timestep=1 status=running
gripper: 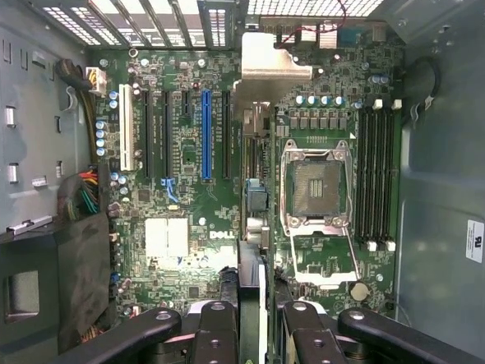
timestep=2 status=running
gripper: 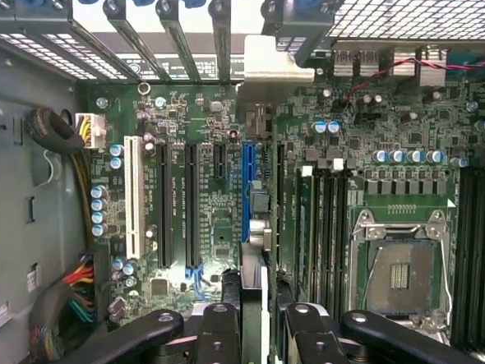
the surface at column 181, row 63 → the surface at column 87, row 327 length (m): 0.176
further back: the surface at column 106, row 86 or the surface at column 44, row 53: surface at column 106, row 86
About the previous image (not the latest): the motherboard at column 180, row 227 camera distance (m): 0.340
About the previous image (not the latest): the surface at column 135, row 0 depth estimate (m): 0.228
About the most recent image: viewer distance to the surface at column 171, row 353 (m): 0.092
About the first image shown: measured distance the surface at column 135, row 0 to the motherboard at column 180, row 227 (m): 0.211
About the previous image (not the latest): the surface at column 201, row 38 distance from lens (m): 0.300
